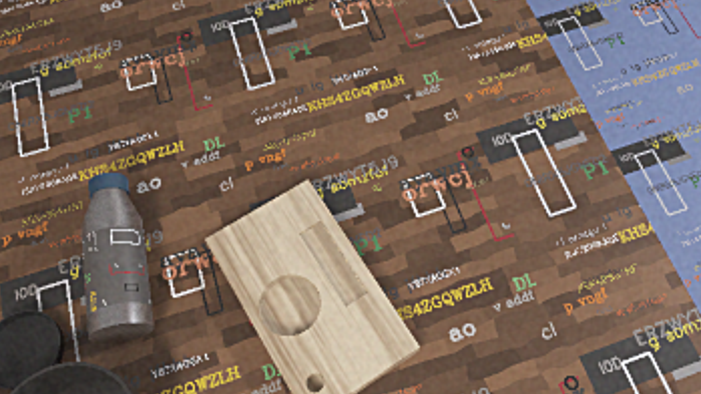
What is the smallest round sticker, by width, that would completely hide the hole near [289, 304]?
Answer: 4.8 cm.
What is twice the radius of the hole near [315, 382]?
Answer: 1.4 cm.
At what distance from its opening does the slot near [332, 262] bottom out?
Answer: 0.5 cm.
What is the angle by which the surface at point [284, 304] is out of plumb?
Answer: 90°.
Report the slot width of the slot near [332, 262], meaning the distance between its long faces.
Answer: 2.0 cm.
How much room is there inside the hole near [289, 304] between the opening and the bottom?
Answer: 1.1 cm.
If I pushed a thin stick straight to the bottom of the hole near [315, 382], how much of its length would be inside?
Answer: 1.0 cm.
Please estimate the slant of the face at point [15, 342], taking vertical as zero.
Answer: 90°.
